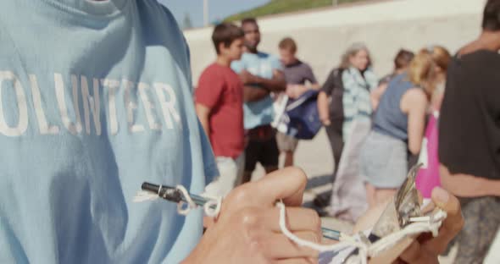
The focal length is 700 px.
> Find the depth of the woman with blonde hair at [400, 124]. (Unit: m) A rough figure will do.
4.7 meters
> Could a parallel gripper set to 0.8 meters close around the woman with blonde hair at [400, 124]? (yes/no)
yes
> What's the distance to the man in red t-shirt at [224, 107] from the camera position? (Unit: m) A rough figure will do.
4.7 meters
